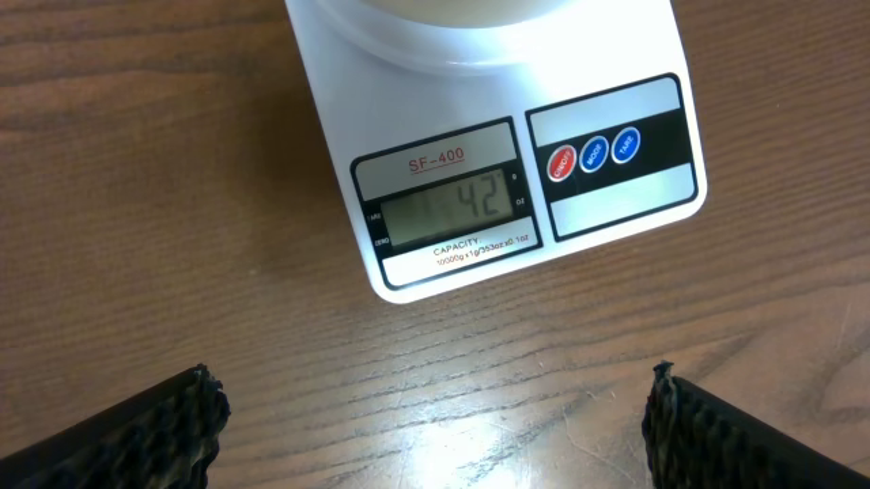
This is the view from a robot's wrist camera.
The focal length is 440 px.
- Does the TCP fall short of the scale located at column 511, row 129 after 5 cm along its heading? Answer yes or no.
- Yes.
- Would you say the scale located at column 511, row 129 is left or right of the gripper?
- It's right for the scale located at column 511, row 129.
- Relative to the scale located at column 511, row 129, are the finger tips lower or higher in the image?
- The finger tips are lower in the image.
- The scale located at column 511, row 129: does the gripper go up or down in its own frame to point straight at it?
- Move up.
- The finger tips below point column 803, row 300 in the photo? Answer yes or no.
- Yes.
